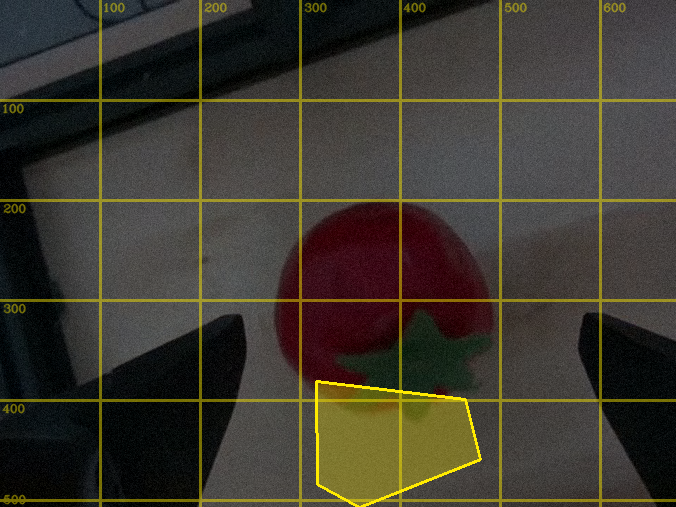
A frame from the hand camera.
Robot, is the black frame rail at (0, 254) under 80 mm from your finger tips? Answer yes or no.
No

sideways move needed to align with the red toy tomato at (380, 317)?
Left by 7 mm

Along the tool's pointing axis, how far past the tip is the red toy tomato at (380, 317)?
Approx. 14 mm

